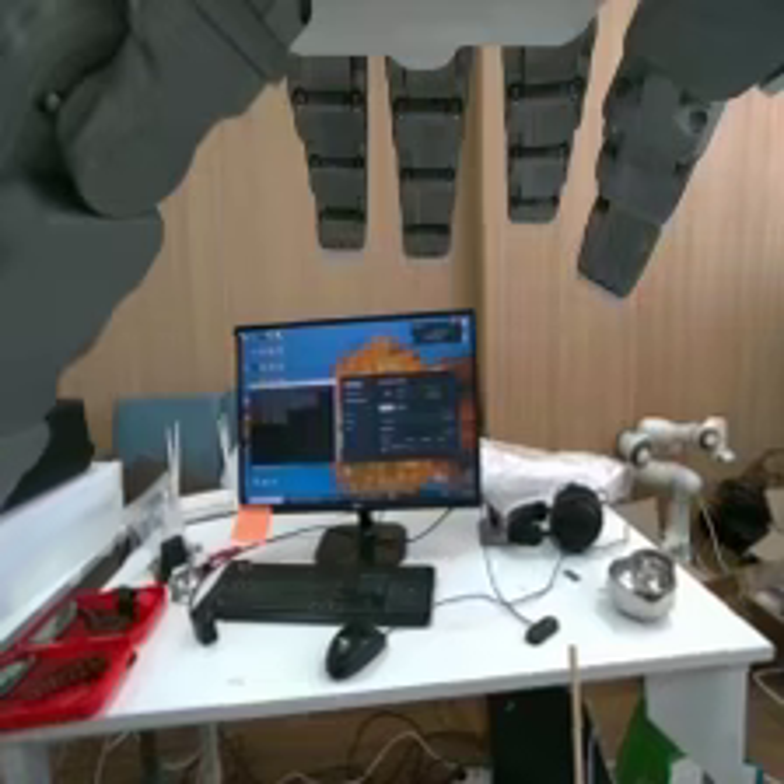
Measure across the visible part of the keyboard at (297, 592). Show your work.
Physical size ≈ 43.2 cm
Endpoints: (212, 590), (432, 597)
Apparent size = √((432 − 212)² + (597 − 590)²) = 220 px
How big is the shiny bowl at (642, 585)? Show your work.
Physical size ≈ 11.7 cm
Endpoints: (642, 551), (642, 621)
Apparent size = 621 − 551 = 70 px
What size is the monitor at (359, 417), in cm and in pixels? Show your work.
Physical size ≈ 53.2 cm
Endpoints: (240, 424), (478, 412)
Apparent size = √((478 − 240)² + (424 − 412)²) = 238 px
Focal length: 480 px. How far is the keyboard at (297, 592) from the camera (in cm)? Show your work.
Distance = focal length × physical size / apparent size = 480 × 43.2 / 220 = 94.3 cm
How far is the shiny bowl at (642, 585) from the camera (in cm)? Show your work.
Distance = focal length × physical size / apparent size = 480 × 11.7 / 70 = 80.2 cm
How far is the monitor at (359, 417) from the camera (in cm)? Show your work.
Distance = focal length × physical size / apparent size = 480 × 53.2 / 238 = 107.3 cm
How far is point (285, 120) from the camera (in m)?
2.626
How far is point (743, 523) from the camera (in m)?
2.661
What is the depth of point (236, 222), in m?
2.647
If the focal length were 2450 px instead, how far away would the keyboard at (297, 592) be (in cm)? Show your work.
Distance = focal length × physical size / apparent size = 2450 × 43.2 / 220 = 481.1 cm
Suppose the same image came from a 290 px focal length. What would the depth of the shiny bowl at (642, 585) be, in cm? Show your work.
Distance = focal length × physical size / apparent size = 290 × 11.7 / 70 = 48.5 cm
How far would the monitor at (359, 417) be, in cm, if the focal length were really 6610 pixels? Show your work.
Distance = focal length × physical size / apparent size = 6610 × 53.2 / 238 = 1477.5 cm
